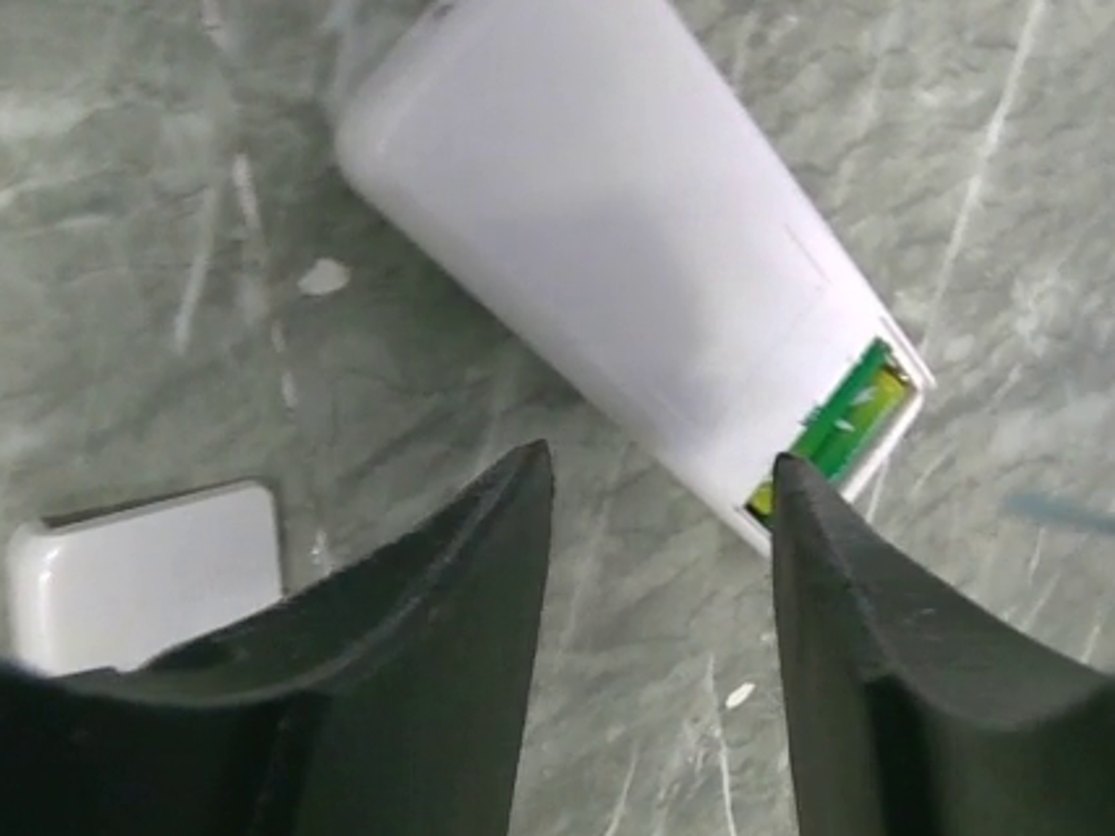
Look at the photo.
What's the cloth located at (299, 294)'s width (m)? This photo doesn't show any cloth.
